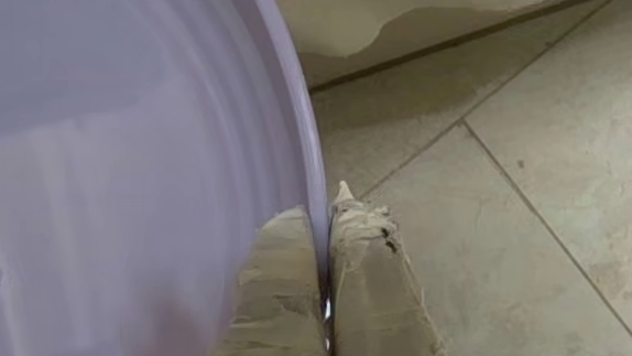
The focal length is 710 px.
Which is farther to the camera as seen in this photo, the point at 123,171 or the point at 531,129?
the point at 531,129

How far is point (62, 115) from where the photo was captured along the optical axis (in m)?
0.17

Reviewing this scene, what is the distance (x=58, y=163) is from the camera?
17.1cm

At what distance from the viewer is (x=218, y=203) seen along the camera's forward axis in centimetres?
16.1

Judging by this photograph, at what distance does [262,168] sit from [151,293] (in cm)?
4.4

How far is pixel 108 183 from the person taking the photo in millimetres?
169

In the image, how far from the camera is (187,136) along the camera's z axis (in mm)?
162

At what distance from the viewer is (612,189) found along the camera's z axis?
64.2 centimetres

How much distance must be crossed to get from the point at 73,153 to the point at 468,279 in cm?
56.0

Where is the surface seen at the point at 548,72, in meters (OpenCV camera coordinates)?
(0.208, -0.093, 0.668)

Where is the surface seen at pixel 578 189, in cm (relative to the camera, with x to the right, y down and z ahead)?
(23.3, 1.2, 65.2)

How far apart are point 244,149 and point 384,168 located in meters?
0.57

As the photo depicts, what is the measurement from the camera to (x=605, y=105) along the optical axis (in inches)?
25.57

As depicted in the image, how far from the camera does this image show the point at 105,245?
0.560ft

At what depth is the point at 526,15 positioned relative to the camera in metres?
0.66

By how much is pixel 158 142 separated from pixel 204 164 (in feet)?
0.04

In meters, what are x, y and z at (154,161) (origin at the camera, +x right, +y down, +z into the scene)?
(-0.038, -0.004, 0.166)

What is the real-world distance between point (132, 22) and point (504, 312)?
573 mm

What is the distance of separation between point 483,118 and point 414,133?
0.218ft

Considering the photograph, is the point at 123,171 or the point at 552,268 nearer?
the point at 123,171
